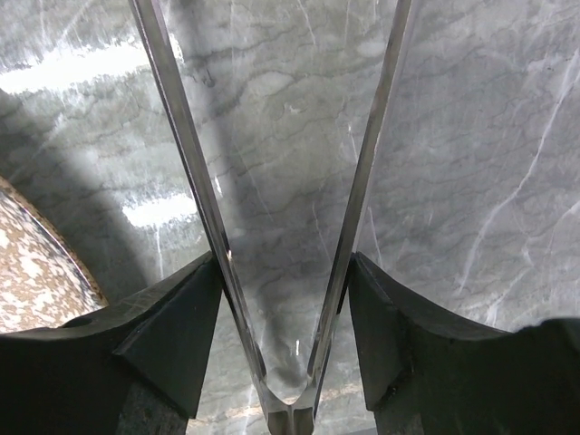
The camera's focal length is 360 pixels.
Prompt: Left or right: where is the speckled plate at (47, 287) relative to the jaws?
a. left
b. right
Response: a. left

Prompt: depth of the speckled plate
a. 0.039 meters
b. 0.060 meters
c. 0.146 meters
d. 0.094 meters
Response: c. 0.146 meters

